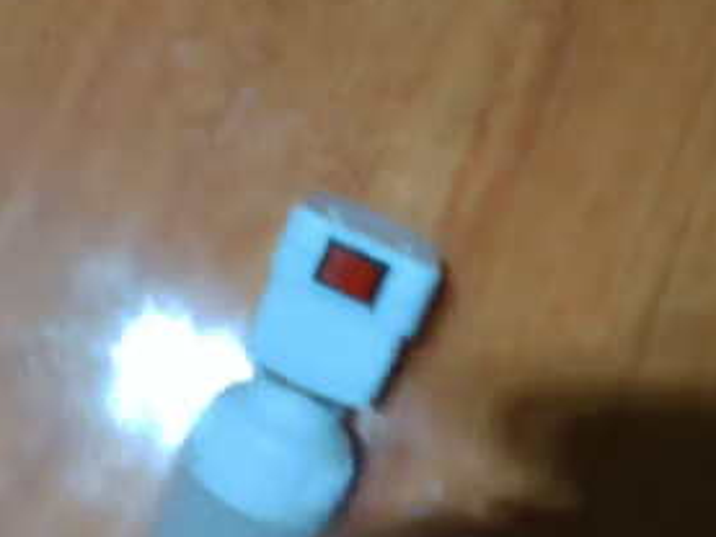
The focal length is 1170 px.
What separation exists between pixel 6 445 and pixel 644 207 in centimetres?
22.5

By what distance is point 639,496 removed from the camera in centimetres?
38.2

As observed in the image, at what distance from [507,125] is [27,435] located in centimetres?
19.0

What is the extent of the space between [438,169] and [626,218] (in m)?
0.065

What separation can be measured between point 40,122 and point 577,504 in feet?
0.717

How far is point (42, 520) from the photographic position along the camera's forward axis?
374 millimetres

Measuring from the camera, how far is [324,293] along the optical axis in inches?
12.27

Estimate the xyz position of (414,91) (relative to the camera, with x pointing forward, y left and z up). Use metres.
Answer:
(0.397, -0.019, 0.060)

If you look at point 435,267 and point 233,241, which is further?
point 233,241

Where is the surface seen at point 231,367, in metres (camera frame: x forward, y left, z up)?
(0.383, 0.042, -0.033)

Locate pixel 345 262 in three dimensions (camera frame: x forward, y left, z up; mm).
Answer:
(310, 3, 2)

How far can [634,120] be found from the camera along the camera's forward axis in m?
0.398

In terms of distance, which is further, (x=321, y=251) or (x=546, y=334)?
(x=546, y=334)

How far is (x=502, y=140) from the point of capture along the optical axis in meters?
0.396

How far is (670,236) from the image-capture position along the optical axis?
394 millimetres

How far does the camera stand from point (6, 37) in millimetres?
394

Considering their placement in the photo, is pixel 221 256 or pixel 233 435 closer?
pixel 233 435

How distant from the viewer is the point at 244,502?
1.060ft

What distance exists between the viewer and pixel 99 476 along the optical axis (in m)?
0.377

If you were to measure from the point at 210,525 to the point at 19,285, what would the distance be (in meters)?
0.113

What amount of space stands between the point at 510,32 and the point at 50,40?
0.510 feet
